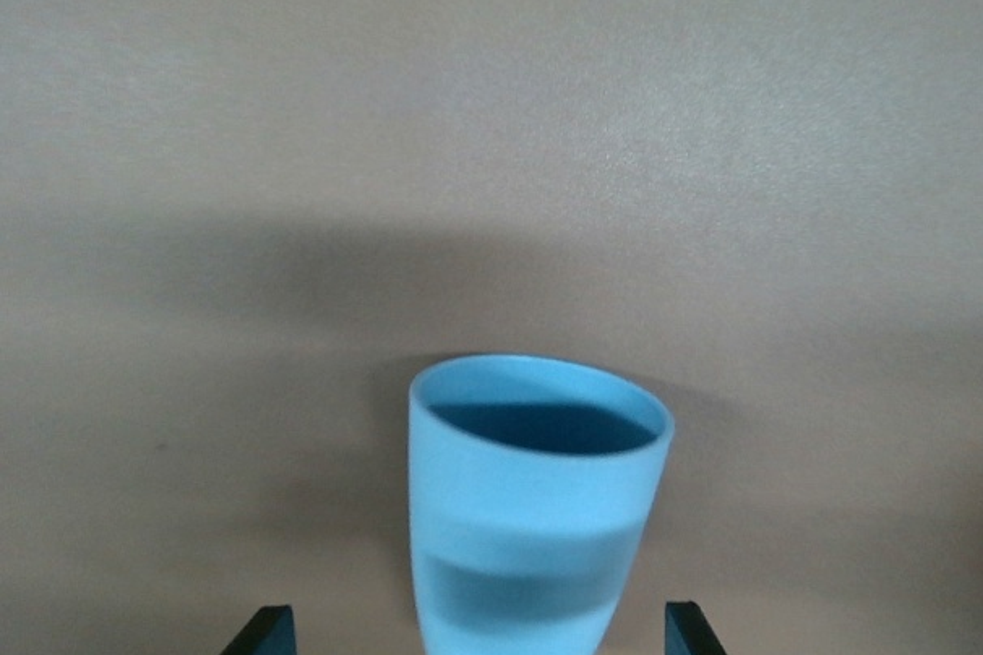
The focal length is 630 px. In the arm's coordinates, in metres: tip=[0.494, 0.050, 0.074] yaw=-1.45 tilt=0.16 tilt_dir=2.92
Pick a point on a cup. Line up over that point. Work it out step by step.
Cup: at (516, 581)
Where the gripper would land: (488, 578)
Error right in the picture ~ 0.008 m
Error up in the picture ~ 0.000 m
Picture right, in the arm's axes = (cos(yaw), sin(yaw)) = (cos(-1.45), sin(-1.45)) = (0.121, -0.993)
Picture up, in the arm's axes = (-sin(yaw), cos(yaw)) = (0.993, 0.121)
Move = error right * picture right + error up * picture up = 0.008 * (0.121, -0.993) + 0.000 * (0.993, 0.121) = (0.001, -0.008) m
Goal = tip + move = (0.494, 0.050) + (0.001, -0.008) = (0.495, 0.042) m
Distance to move = sqrt(0.001**2 + (-0.008)**2) = 0.008 m
Lined up to begin with (within 0.02 m)? 0.008 < 0.02, so yes
